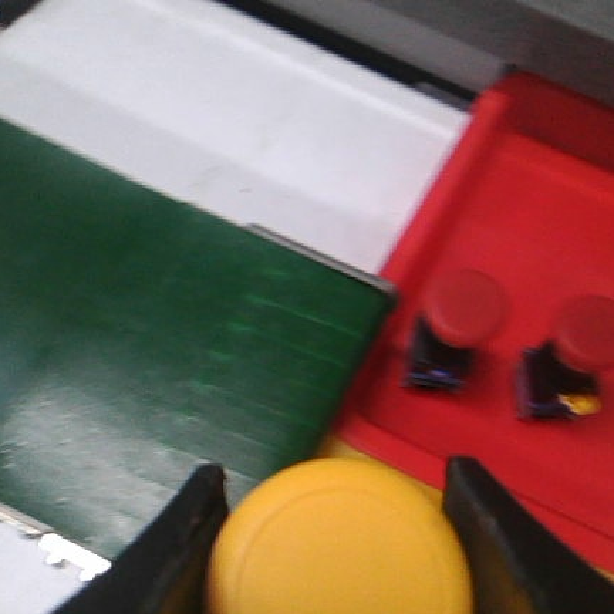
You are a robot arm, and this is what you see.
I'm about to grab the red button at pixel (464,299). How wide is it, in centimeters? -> 4 cm
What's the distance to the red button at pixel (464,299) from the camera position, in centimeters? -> 31 cm
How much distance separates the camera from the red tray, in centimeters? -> 43 cm
